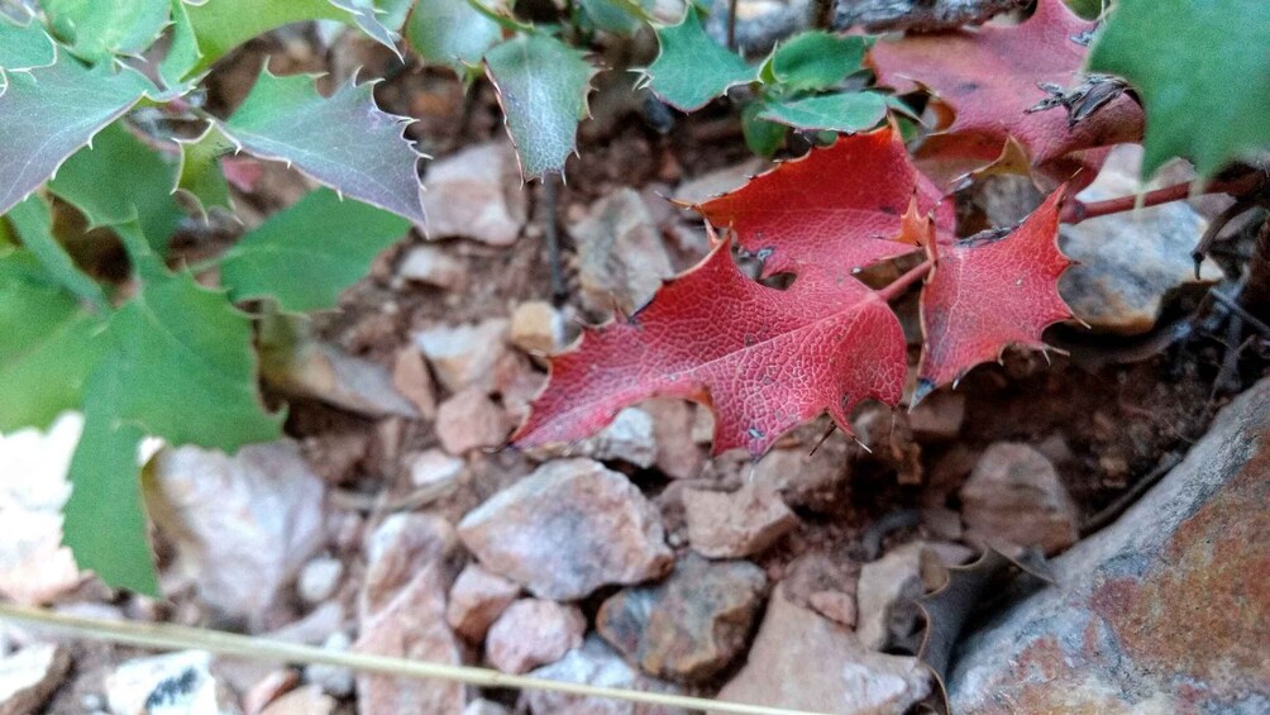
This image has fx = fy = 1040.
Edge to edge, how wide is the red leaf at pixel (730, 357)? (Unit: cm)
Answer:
2.3 centimetres
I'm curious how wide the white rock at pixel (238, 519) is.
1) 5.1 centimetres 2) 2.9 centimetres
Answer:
2) 2.9 centimetres
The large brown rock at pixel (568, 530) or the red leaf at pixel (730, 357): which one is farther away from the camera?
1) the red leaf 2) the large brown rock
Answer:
2) the large brown rock
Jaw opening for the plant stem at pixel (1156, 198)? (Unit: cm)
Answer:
0.2 centimetres
